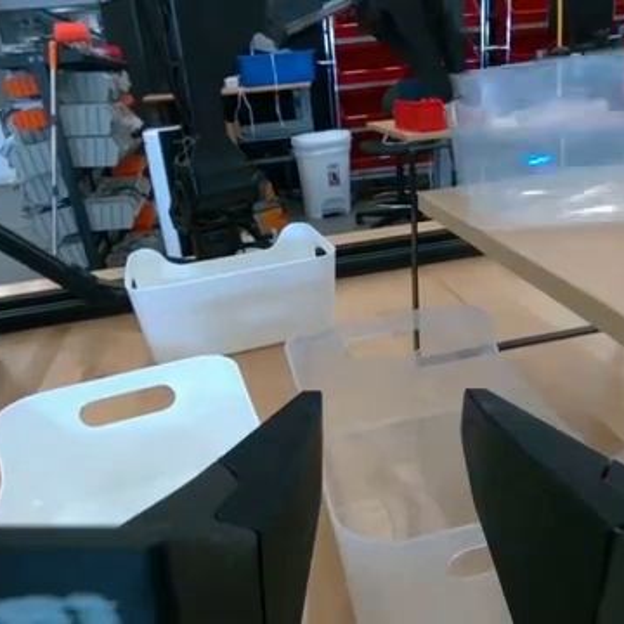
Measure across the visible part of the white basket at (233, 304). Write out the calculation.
True span ≈ 17.6 cm
Edges: (135, 310), (333, 276)
Apparent span = √((333 − 135)² + (310 − 276)²) = 201 px
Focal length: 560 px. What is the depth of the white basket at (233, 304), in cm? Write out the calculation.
Distance = focal length × true span / apparent span = 560 × 17.6 / 201 = 49.0 cm
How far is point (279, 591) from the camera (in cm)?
6.6
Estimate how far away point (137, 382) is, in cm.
34.1
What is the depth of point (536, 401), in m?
0.386
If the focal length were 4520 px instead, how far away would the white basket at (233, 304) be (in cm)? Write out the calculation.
Distance = focal length × true span / apparent span = 4520 × 17.6 / 201 = 395.8 cm
